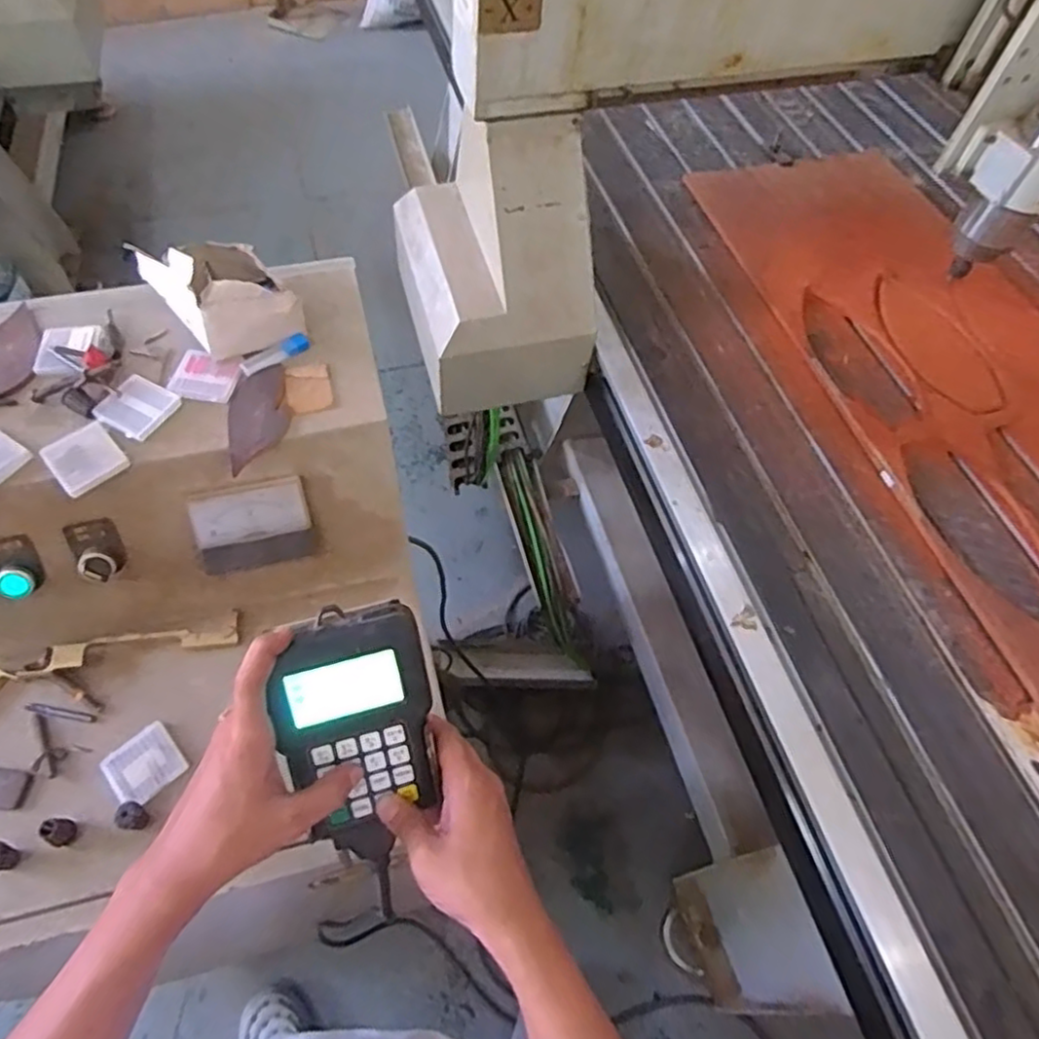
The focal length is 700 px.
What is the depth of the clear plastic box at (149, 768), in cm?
59.1
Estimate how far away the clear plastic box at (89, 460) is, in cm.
58.7
